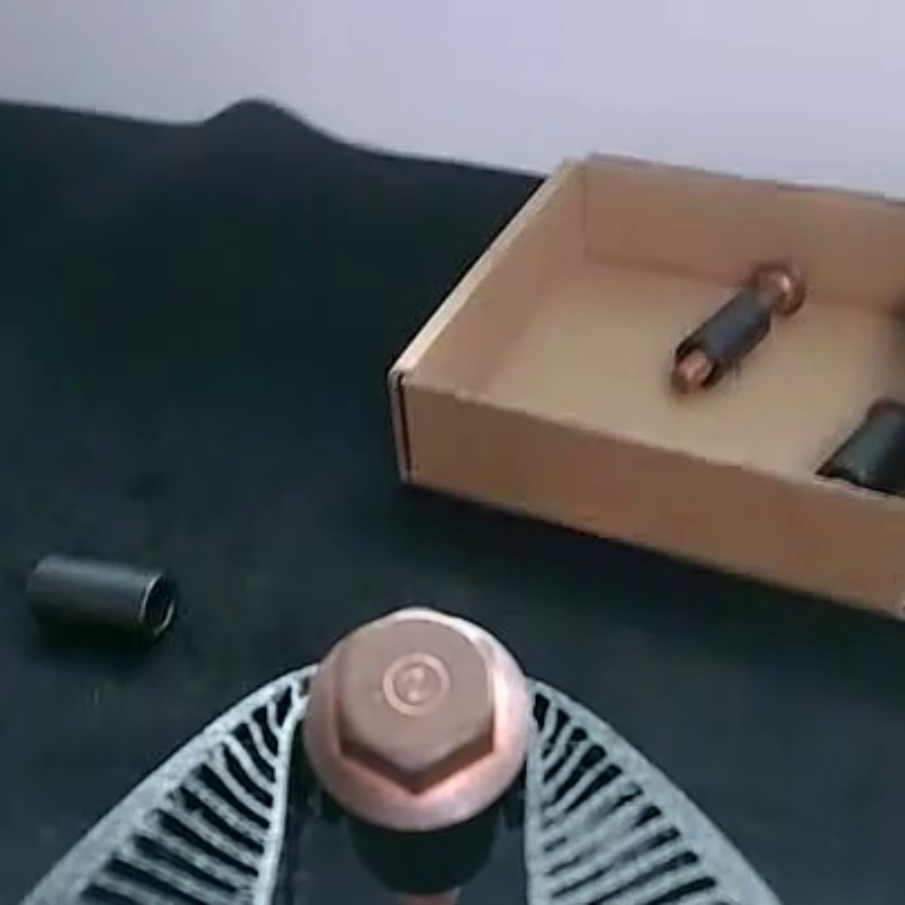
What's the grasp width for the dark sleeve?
17 mm.
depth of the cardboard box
272 mm.
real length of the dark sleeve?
37 mm.
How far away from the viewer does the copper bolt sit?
110 mm.
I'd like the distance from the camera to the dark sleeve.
263 mm.
